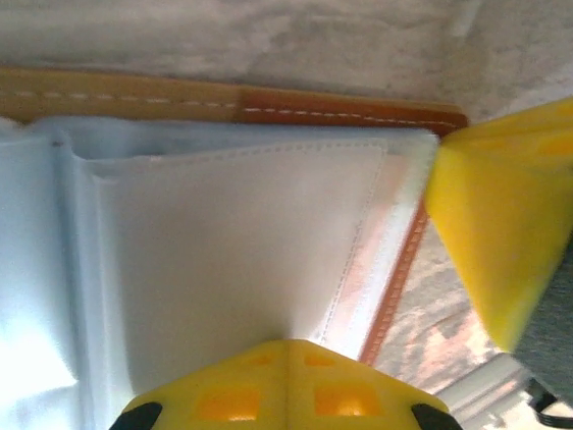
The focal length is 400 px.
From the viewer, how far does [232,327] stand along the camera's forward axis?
8.6cm

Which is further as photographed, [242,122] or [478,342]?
[478,342]

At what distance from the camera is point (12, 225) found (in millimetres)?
55

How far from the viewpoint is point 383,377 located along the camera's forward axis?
2.82 inches

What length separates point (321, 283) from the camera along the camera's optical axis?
9.6 cm

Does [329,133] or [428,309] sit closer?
[329,133]

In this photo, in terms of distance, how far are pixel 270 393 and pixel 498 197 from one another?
50 millimetres

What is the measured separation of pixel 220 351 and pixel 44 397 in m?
0.034

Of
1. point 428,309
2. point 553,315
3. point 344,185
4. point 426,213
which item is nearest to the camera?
point 553,315

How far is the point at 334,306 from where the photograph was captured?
0.104 m

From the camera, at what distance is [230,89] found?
0.206 feet

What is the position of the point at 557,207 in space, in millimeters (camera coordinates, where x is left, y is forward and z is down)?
(-38, 57, -1)

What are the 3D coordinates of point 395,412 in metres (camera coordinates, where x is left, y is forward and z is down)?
(-0.016, 0.061, 0.030)

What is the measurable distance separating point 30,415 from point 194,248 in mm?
44

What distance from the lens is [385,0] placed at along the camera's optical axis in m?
0.068

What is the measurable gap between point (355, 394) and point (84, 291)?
5.0 centimetres

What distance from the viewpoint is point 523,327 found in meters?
0.067

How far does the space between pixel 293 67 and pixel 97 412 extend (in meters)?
0.077

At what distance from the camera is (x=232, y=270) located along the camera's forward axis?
0.078 meters

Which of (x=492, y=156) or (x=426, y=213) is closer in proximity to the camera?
(x=492, y=156)

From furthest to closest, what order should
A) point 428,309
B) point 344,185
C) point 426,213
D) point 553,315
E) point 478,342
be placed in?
point 478,342 → point 428,309 → point 426,213 → point 344,185 → point 553,315

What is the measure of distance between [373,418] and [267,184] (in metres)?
0.041

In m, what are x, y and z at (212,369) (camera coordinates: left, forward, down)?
(0.014, 0.074, 0.029)
